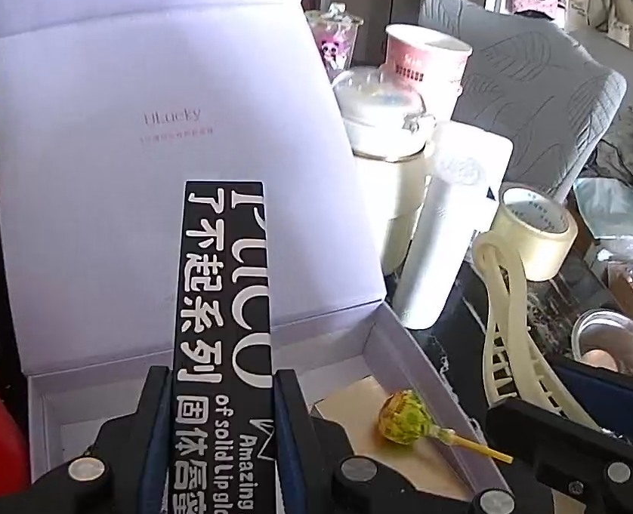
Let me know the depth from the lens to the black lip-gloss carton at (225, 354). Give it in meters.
0.113 meters
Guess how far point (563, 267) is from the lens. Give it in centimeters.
45.6 centimeters
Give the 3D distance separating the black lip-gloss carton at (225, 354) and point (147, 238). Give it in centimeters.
15.1 centimeters
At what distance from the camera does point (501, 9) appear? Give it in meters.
1.579 meters
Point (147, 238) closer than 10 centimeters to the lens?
no
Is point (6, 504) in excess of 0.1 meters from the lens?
no
